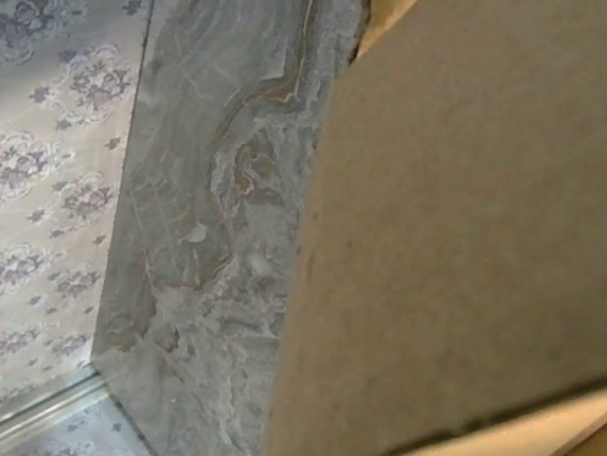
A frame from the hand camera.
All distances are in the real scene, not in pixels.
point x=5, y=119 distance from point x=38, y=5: 3.2 inches
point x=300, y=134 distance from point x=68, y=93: 7.1 inches
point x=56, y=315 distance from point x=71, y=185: 7.0 inches
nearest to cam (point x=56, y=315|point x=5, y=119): point x=5, y=119
